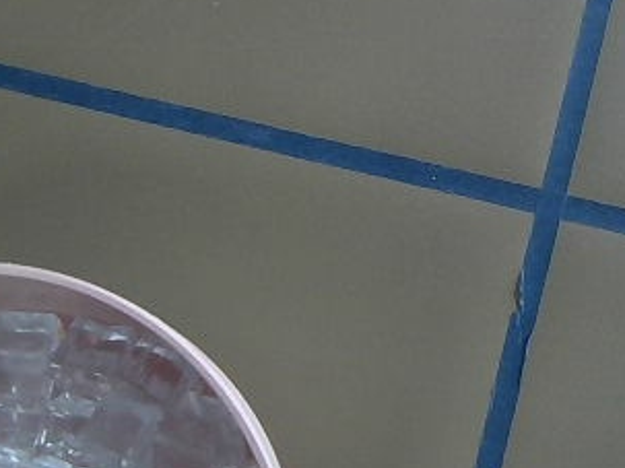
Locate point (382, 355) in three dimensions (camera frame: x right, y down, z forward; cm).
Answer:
(2.8, 4.8, 37.8)

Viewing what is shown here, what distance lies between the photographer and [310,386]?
383mm

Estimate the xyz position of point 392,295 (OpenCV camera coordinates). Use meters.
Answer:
(0.032, 0.025, 0.379)

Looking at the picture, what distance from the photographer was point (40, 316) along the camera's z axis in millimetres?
348

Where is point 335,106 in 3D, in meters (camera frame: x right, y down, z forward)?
(0.009, -0.052, 0.388)

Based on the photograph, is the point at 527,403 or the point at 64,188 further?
the point at 64,188

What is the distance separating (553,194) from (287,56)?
122mm

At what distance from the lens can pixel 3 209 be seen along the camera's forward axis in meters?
0.412

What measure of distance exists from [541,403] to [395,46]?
0.505ft

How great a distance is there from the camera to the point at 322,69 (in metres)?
0.390

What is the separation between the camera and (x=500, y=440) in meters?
0.368

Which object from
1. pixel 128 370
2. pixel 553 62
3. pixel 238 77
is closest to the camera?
pixel 128 370

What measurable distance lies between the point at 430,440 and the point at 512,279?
7.1cm

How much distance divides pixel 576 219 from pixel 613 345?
0.168 feet

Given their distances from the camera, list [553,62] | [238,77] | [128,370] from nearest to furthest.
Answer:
[128,370] < [553,62] < [238,77]

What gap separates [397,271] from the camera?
1.244 ft

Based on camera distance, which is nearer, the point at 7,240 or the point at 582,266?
the point at 582,266

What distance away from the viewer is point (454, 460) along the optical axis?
370mm

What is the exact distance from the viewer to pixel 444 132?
37.9cm

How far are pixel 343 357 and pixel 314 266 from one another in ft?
0.124

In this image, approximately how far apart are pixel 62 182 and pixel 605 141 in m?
0.221

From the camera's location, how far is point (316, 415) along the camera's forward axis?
1.251 feet

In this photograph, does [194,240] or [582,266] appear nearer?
[582,266]
